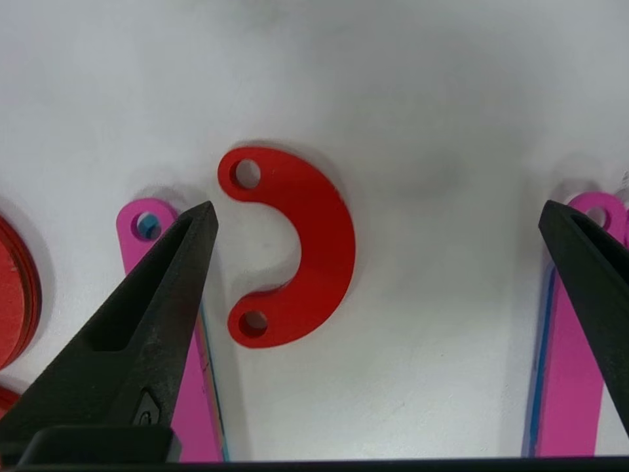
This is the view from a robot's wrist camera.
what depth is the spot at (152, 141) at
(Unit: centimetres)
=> 15cm.
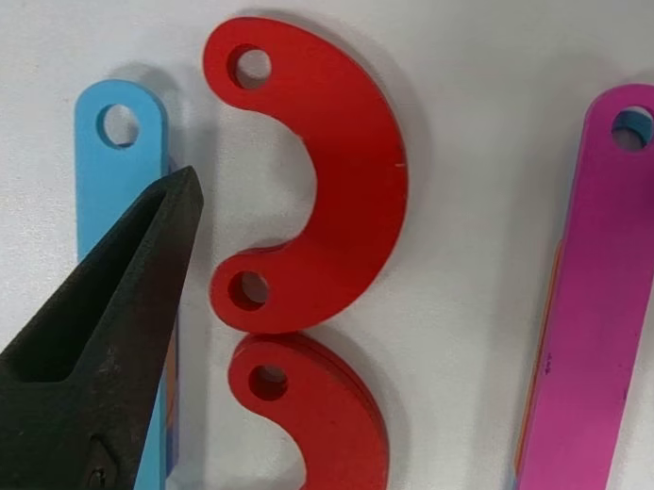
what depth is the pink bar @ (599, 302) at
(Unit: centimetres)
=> 13cm.
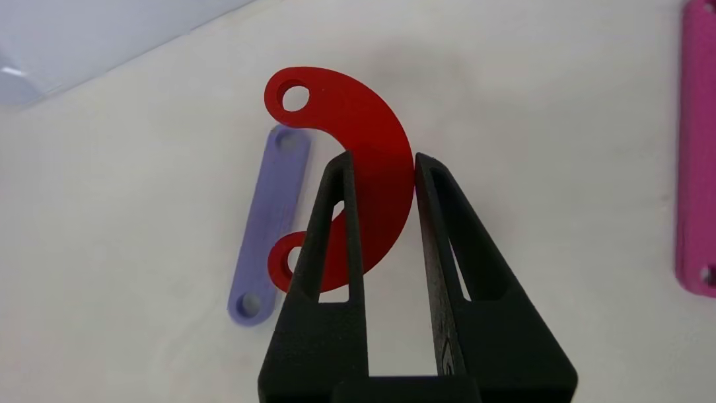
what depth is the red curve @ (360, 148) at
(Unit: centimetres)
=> 13cm.
